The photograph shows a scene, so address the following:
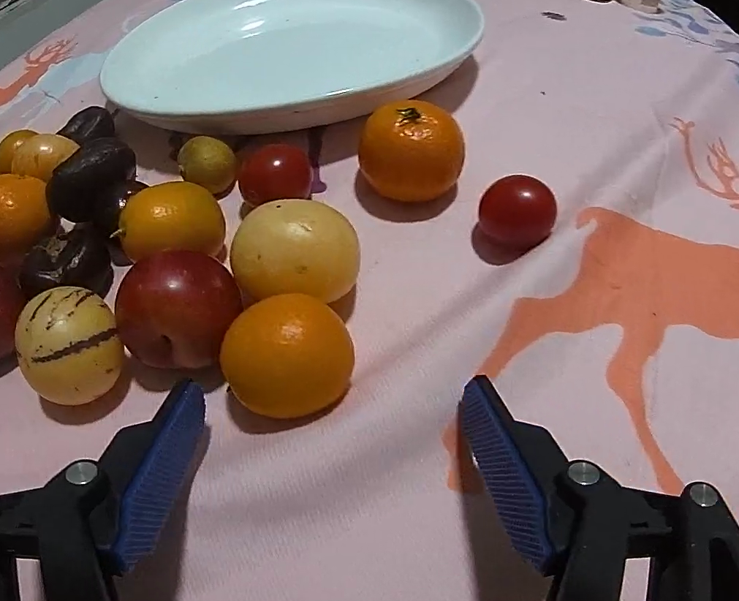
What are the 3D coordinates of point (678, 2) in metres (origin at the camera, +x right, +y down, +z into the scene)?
(0.456, -0.407, 0.420)

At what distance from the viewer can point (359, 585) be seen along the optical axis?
0.101 meters

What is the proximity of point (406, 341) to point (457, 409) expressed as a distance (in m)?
0.028

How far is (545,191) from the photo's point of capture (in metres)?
0.157

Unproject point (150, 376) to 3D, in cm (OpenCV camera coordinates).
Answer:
(-7.5, 2.7, 14.1)

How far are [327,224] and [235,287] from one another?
3.5 centimetres

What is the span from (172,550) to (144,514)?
0.043 meters

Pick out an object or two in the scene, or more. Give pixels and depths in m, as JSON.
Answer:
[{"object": "lone tomato", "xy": [517, 210], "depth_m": 0.156}, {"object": "orange", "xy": [411, 150], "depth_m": 0.164}]

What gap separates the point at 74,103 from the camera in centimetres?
26.8

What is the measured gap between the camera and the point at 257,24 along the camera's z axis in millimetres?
309

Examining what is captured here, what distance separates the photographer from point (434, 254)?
0.169m

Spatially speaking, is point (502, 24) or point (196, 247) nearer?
point (196, 247)

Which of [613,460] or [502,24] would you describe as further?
[502,24]

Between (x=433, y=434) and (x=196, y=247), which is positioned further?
(x=196, y=247)

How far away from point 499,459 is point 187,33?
36.3 cm

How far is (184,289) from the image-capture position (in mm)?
122

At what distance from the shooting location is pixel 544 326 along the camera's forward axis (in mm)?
148

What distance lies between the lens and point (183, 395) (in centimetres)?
10.6
